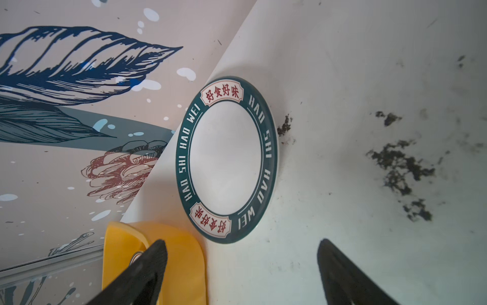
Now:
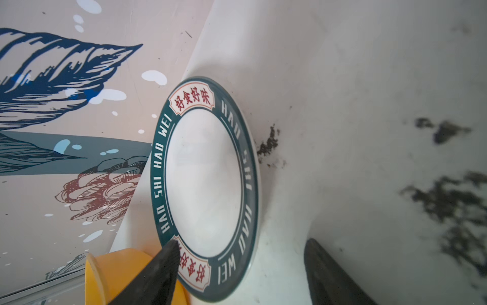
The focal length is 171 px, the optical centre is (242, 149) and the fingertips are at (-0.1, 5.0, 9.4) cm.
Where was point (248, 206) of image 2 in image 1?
[267, 169]
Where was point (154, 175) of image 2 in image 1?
[179, 154]
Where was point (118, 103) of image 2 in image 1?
[153, 92]
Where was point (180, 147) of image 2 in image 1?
[205, 131]
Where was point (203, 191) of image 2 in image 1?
[224, 167]
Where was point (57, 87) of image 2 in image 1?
[111, 74]
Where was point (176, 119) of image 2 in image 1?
[204, 108]
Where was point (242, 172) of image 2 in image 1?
[263, 147]
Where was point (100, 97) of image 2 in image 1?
[141, 86]
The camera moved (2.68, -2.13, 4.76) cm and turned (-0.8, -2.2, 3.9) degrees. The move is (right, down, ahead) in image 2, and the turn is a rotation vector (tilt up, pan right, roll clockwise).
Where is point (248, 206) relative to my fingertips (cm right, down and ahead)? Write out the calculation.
In image 1: (267, 169)
Lens distortion: small
With the camera's turn undone = (267, 169) rotated by (0.8, 2.2, -3.9) degrees = (275, 165)
Parallax in y = 165 − 206 = -41 px
Pixels from centre = 165 − 149 = 16 px
Depth = (focal length × move down − pixels from centre × move ahead) / parallax = (171 × (-2.13) − 16 × 4.76) / (-41) = (-364.23 − 76.16) / (-41) = -440.39 / (-41) = 10.7 cm
Right of the camera ≈ 0.4 cm
Down from the camera ≈ 3.3 cm
Offset = (right, down, depth) − fingertips = (0.4, 3.3, 10.7) − (-0.1, 5.0, 9.4) = (0.5, -1.7, 1.3) cm
Would closing now pinch that exact spot? no
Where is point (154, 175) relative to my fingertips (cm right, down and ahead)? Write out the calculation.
In image 1: (179, 154)
Lens distortion: small
With the camera's turn undone = (179, 154) rotated by (0.8, 2.2, -3.9) degrees = (187, 156)
Parallax in x = 187 − 154 = 33 px
Pixels from centre = 187 − 242 = -55 px
Depth = (focal length × move right − pixels from centre × move ahead) / parallax = (171 × 2.68 − (-55) × 4.76) / 33 = (458.28 − (-261.8)) / 33 = 720.08 / 33 = 21.8 cm
Right of the camera ≈ -11.3 cm
Down from the camera ≈ 3.0 cm
Offset = (right, down, depth) − fingertips = (-11.3, 3.0, 21.8) − (-0.1, 5.0, 9.4) = (-11.2, -2.0, 12.4) cm
Would closing now pinch that exact spot? no
